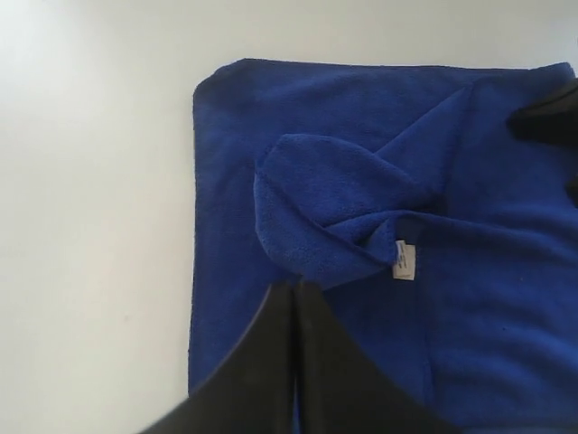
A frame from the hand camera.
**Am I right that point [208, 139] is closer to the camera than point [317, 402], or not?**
no

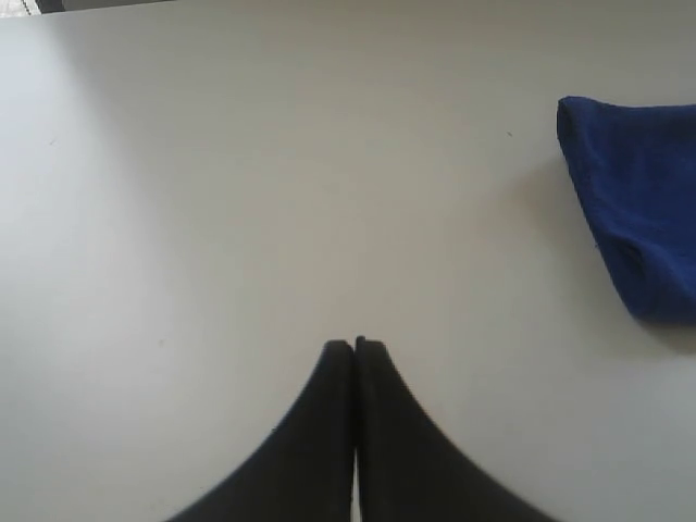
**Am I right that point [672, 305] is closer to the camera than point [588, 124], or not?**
yes

